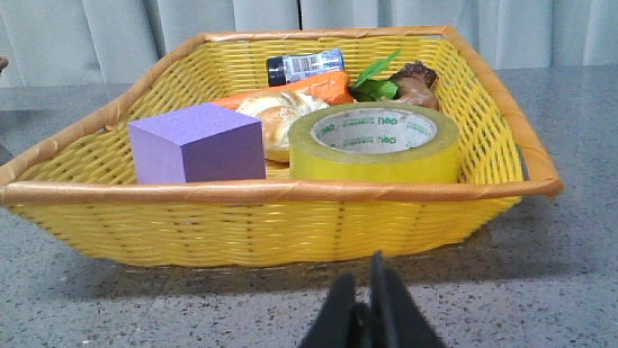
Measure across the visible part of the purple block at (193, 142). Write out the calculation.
Real size: about 8.1 cm
Edge pixels: (131, 146), (261, 139)
Apparent size = sqrt((261 - 131)^2 + (146 - 139)^2) = 130 px
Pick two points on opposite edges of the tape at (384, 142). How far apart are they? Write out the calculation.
Real size: about 10.3 cm
Edge pixels: (289, 141), (457, 141)
Apparent size = 457 - 289 = 168 px
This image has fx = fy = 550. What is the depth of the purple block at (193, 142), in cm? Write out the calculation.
Depth = focal length * real size / apparent size = 550 * 8.1 / 130 = 34.3 cm
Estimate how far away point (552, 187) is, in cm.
26.7
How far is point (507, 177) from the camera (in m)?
0.311
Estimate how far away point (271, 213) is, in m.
0.276
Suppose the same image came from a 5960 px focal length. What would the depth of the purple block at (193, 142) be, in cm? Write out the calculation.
Depth = focal length * real size / apparent size = 5960 * 8.1 / 130 = 371.4 cm
